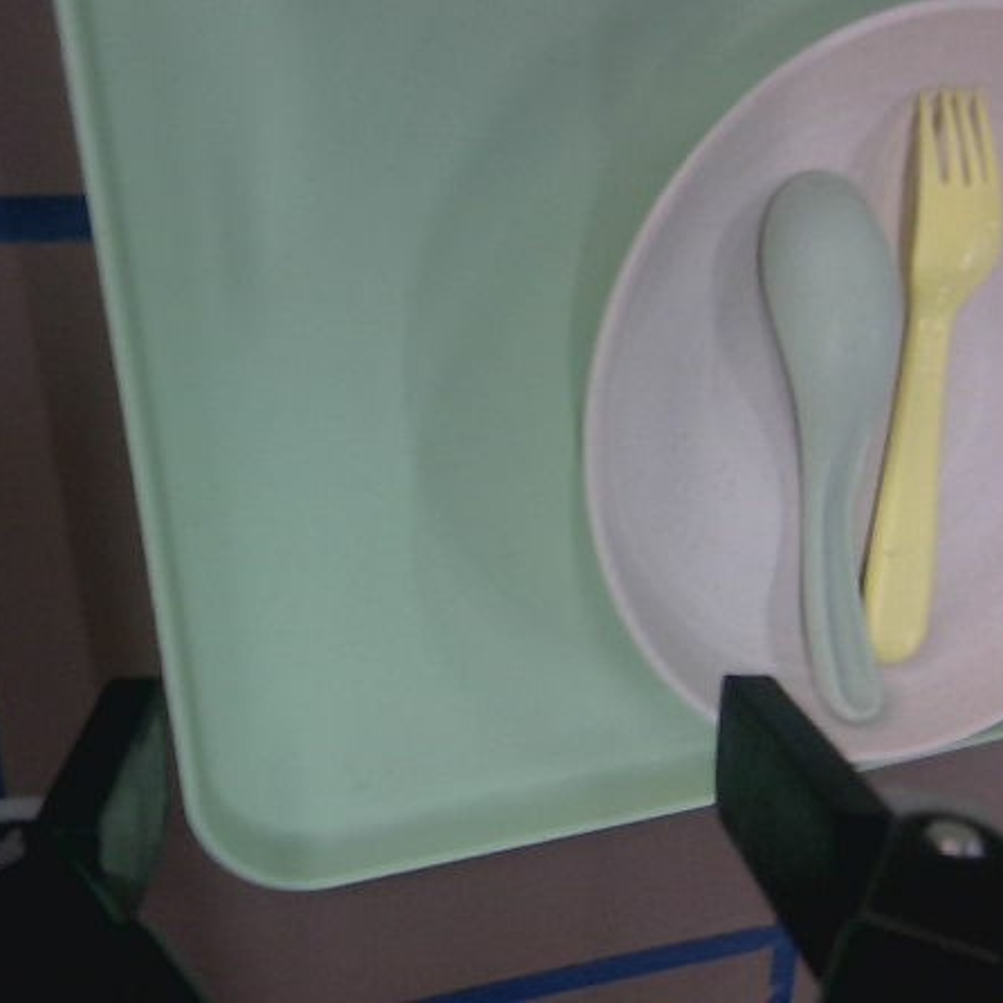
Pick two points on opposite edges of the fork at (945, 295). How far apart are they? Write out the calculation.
Physical size ≈ 15.5 cm
Edges: (905, 658), (968, 90)
Apparent size = √((968 - 905)² + (658 - 90)²) = 571 px
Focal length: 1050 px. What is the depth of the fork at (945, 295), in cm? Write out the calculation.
Distance = focal length · physical size / apparent size = 1050 · 15.5 / 571 = 28.5 cm
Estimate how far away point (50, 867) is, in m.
0.101
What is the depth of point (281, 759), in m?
0.275
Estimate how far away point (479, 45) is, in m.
0.238
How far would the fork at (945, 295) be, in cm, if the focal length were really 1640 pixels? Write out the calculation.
Distance = focal length · physical size / apparent size = 1640 · 15.5 / 571 = 44.5 cm
